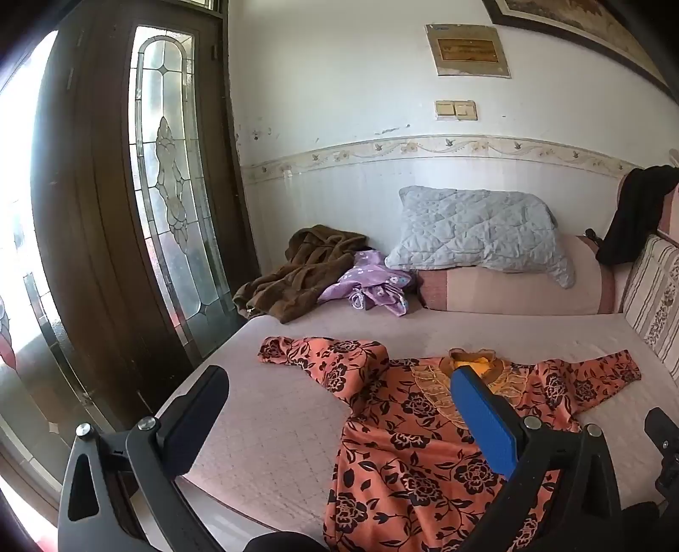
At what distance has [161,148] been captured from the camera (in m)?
0.720

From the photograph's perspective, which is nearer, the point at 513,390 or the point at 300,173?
the point at 513,390

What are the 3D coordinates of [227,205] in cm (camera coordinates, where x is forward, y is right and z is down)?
(110.6, -52.6, -40.8)

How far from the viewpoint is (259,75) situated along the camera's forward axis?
0.945 metres

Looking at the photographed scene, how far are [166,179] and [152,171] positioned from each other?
0.247 feet

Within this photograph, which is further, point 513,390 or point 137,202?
point 137,202

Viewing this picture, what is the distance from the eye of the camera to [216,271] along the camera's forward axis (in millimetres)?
1090

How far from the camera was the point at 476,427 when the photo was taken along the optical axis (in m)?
0.081

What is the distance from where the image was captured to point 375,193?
3.430 ft

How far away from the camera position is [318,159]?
1070mm

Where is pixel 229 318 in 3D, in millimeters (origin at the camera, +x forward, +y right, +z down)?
(1173, -525, 128)

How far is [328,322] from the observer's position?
79.2 centimetres

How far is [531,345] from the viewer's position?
0.547m

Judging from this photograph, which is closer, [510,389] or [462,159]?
[510,389]

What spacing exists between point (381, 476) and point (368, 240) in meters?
0.978

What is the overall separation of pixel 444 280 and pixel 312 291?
1.412ft

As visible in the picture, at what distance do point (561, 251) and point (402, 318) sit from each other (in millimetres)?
571
